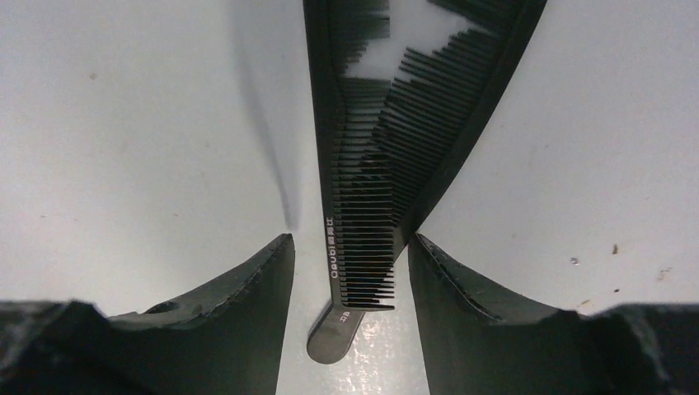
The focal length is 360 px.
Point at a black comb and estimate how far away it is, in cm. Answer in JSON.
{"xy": [345, 22], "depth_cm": 11.3}
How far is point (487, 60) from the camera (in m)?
0.113
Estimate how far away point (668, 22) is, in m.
0.107
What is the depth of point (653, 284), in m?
0.150
